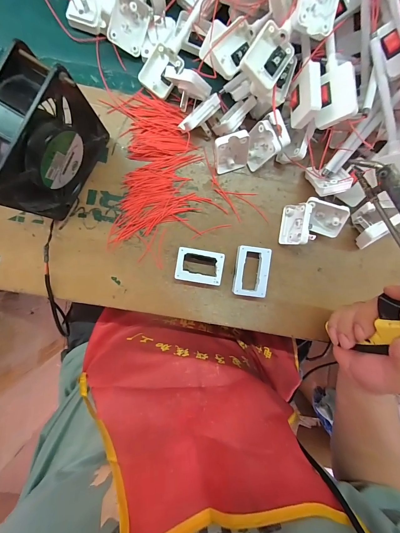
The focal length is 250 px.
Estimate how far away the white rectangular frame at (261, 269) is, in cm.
31.5
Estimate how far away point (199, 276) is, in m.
0.304
